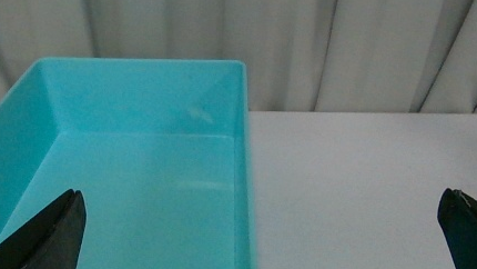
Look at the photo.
The planar move that aligns the end effector with the teal bin at (x=140, y=206) is 84 mm left and 245 mm down.
Measured along the approach axis, the fingertips are short of the teal bin at (x=140, y=206) by 255 mm.
